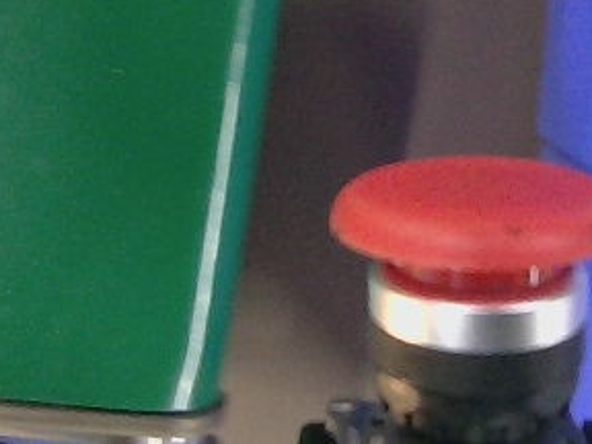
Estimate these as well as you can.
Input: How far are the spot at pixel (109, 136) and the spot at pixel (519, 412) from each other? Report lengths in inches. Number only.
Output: 5
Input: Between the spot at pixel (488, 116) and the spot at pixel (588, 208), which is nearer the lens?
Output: spot at pixel (588, 208)
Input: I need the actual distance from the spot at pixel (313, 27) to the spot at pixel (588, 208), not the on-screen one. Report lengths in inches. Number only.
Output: 7
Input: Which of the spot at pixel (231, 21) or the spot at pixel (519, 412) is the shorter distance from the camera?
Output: spot at pixel (519, 412)
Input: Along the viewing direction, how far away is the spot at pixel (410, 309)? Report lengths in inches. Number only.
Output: 5
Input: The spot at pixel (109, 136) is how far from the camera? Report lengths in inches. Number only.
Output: 9
